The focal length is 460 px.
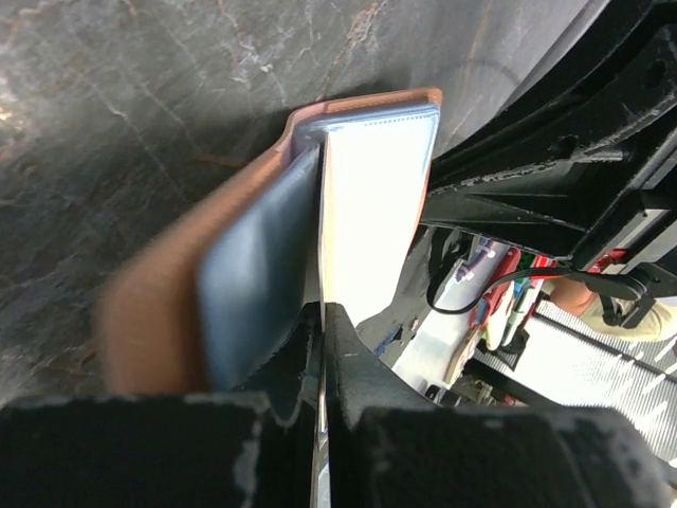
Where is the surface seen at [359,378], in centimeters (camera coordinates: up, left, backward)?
(-2.3, -0.4, -8.6)

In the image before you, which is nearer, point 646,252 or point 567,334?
point 646,252

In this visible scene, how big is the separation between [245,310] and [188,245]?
2.4 cm

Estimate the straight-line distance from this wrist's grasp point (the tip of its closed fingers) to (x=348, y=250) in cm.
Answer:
3.0

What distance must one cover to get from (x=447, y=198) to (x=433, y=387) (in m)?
0.40

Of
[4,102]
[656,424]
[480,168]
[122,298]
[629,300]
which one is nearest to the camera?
[4,102]

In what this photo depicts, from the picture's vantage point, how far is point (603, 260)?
191 millimetres

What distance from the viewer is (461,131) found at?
26.7 centimetres

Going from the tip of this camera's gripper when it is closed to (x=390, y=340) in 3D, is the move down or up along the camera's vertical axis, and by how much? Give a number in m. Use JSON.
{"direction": "down", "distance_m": 0.040}

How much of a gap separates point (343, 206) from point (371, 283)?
0.05 m

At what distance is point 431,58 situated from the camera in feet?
0.63

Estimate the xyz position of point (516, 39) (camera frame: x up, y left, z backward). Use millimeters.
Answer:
(131, -109, -280)

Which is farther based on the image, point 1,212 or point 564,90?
point 564,90

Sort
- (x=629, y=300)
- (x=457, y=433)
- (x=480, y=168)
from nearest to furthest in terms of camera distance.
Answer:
(x=457, y=433) < (x=480, y=168) < (x=629, y=300)

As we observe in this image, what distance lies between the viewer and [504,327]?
73.1 centimetres

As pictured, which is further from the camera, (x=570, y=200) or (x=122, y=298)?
(x=570, y=200)

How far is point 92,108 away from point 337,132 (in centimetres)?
7.0

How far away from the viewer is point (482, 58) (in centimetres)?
24.5

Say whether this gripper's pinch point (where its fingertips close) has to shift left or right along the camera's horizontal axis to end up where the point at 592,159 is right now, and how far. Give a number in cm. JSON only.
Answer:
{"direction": "right", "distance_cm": 9.0}

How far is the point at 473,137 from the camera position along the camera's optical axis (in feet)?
0.62

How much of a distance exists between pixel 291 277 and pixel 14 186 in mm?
77

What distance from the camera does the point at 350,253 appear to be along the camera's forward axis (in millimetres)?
172

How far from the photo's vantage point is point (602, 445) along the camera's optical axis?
0.03 meters

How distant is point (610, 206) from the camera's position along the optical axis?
170 mm

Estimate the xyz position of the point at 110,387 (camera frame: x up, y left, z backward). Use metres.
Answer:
(-0.035, 0.059, -0.117)

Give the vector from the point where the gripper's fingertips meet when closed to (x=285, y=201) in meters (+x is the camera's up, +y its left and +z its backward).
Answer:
(0.034, 0.010, 0.022)

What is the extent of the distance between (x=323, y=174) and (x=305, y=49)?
0.114ft
